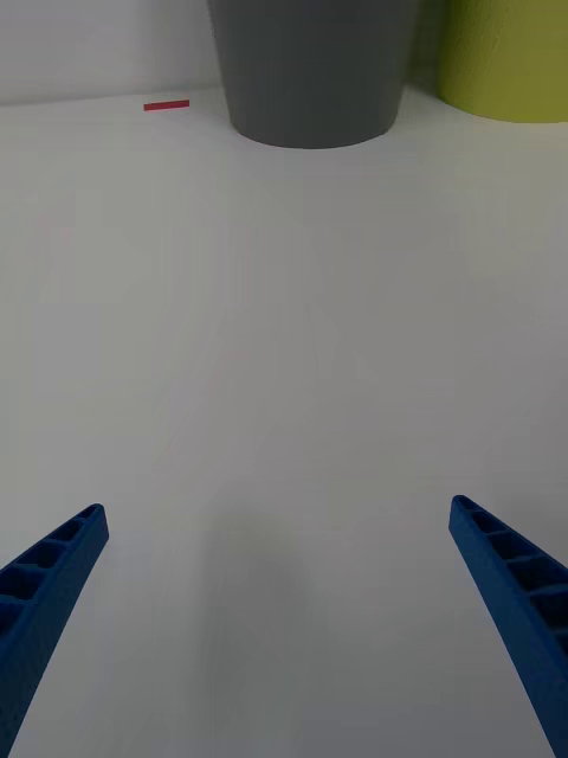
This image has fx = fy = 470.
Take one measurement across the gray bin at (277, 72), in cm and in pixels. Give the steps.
Real span ~ 14.8 cm
Edge pixels: (223, 74), (405, 74)
Span in pixels = 405 - 223 = 182 px
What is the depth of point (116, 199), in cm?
33.8
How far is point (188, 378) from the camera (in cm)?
21.9
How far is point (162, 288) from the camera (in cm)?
26.6
